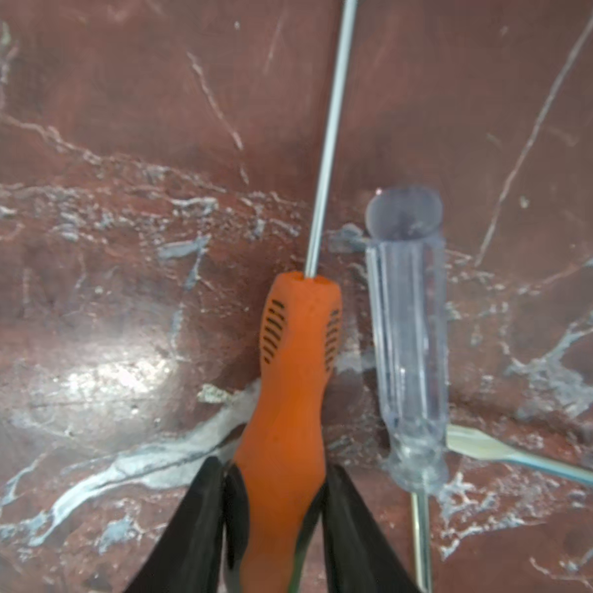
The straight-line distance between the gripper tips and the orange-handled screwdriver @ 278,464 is 2.6 cm.
